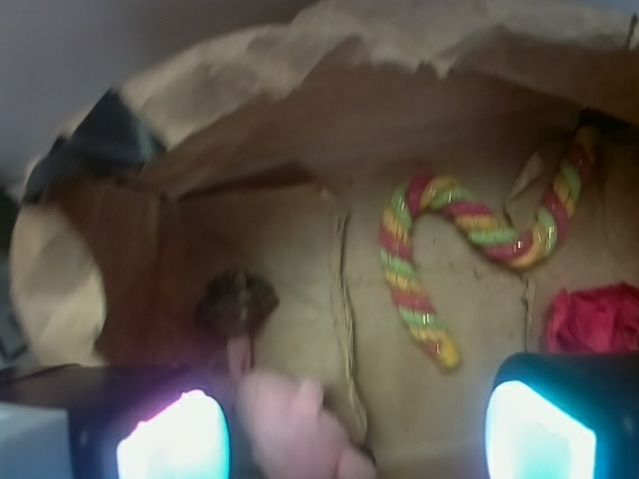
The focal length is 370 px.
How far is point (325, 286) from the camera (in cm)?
21.2
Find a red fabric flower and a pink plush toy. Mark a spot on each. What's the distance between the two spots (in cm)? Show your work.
Red fabric flower: at (601, 318), depth ~ 16.7 cm
Pink plush toy: at (297, 434), depth ~ 16.1 cm
Offset in the image plane ~ 15.0 cm
Depth offset = 16.7 - 16.1 = 0.6 cm
Straight-line distance = sqrt(offset in the image plane**2 + depth offset**2) = sqrt(15.0**2 + 0.6**2) = 15.0 cm
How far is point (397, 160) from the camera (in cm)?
21.6
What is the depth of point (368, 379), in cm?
20.7
